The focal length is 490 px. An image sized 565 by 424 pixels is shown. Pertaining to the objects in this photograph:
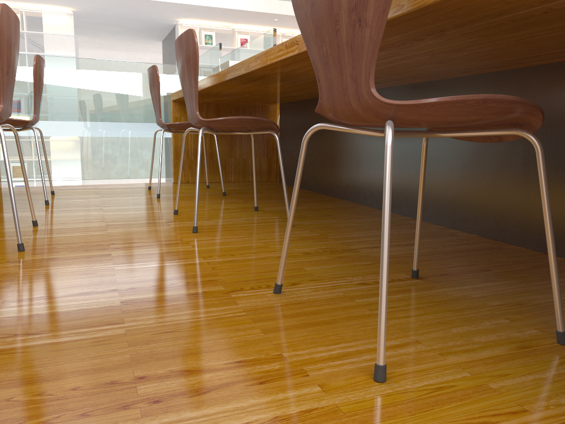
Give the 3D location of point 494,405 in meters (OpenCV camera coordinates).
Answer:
(0.27, 0.25, 0.63)

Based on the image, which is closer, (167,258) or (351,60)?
(351,60)

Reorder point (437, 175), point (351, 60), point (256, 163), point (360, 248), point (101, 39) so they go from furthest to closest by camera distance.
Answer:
point (101, 39), point (256, 163), point (437, 175), point (360, 248), point (351, 60)

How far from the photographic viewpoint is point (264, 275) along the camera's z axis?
1205mm

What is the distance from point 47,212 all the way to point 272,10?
22.9 feet

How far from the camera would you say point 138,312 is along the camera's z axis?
946mm

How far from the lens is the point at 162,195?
273 cm

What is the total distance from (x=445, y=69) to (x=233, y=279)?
99cm

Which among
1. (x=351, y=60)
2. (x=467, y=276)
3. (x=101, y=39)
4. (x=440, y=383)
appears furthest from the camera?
(x=101, y=39)

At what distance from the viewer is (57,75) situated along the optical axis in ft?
9.93

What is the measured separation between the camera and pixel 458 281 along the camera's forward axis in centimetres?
118

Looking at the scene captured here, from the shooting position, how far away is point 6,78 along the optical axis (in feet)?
4.76

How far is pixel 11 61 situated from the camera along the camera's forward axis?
1461 mm

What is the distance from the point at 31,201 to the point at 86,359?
1.21 meters

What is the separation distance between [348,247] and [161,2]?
7.23m

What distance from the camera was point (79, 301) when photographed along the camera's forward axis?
1000 millimetres

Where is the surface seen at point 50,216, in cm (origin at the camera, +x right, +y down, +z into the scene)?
(-95, 2, 199)

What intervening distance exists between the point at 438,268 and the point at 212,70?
260cm

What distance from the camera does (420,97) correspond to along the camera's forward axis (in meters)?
1.98

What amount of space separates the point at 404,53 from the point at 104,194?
6.47 feet

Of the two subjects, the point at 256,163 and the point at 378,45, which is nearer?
the point at 378,45

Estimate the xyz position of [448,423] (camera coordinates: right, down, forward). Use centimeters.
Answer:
(20, 26, 59)

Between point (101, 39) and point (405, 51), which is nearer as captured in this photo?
point (405, 51)
